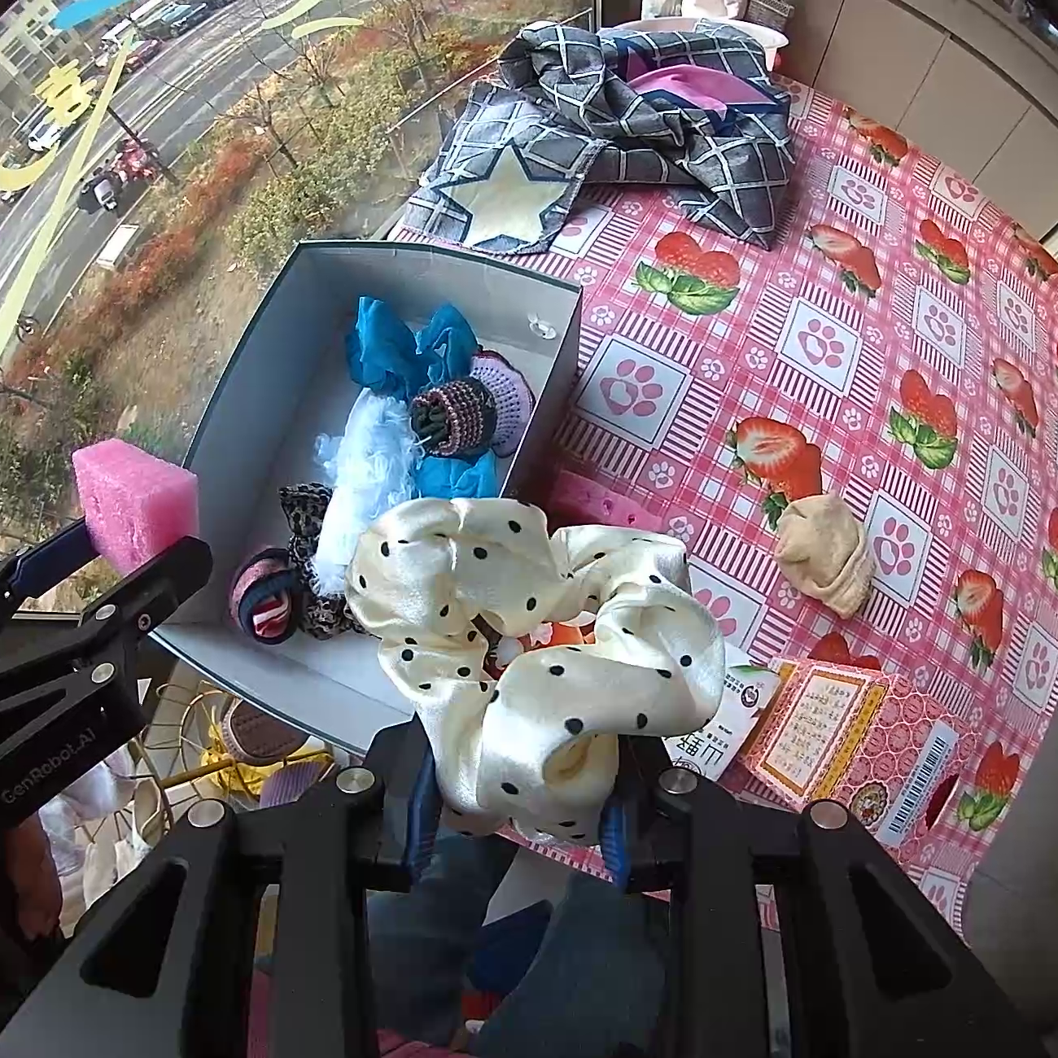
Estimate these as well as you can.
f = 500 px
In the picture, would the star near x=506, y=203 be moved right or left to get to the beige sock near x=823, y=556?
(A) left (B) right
(B) right
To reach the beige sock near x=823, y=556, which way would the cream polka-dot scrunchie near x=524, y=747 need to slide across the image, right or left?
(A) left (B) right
(B) right
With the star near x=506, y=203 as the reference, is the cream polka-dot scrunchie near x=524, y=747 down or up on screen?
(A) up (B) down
(B) down
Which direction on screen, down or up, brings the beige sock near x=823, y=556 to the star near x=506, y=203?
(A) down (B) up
(B) up
